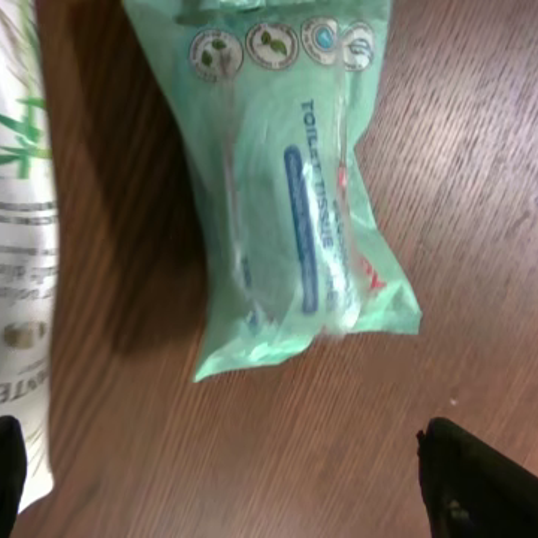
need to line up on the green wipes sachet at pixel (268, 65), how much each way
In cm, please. right: 1.3, up: 6.7
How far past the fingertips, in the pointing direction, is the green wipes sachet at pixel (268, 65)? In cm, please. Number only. 5.9
